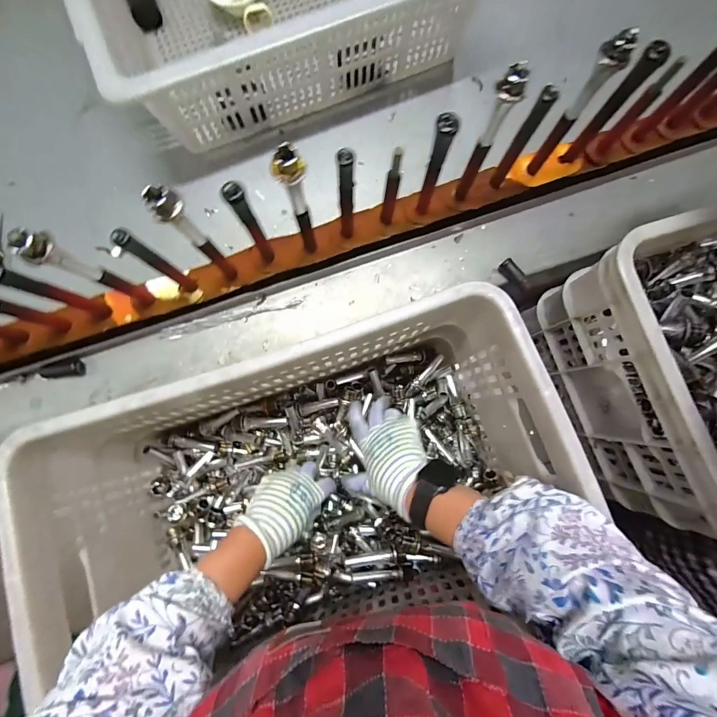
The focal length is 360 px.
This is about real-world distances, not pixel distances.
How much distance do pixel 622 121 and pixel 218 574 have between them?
2.325ft

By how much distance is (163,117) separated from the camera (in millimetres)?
467

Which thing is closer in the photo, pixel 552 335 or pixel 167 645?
pixel 167 645

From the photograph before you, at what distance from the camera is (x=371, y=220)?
0.47 m

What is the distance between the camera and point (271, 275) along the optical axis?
46.5 centimetres

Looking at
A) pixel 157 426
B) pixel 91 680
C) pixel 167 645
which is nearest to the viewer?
pixel 91 680

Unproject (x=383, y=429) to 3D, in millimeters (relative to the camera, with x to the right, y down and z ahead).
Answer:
(34, 94, 472)

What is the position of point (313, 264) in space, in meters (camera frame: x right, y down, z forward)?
(-0.059, -0.123, 0.469)

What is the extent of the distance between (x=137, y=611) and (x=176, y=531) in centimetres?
23.6

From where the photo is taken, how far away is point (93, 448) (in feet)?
1.45

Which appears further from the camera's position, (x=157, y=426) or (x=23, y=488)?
(x=157, y=426)

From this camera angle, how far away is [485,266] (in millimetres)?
482

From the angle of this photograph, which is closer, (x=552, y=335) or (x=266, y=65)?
(x=266, y=65)

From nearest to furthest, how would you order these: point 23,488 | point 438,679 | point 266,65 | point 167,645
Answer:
point 438,679, point 167,645, point 23,488, point 266,65

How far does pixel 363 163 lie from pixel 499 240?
22.3 centimetres

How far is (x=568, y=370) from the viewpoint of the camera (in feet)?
1.74

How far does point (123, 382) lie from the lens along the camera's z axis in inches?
17.88

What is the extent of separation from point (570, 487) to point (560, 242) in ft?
1.07

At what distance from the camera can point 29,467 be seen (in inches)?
14.23

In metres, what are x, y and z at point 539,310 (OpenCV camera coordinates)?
(0.283, -0.075, 0.559)

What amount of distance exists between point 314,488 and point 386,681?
0.963ft

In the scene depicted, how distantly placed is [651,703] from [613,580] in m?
0.08

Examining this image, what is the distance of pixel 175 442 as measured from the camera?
54.4 centimetres
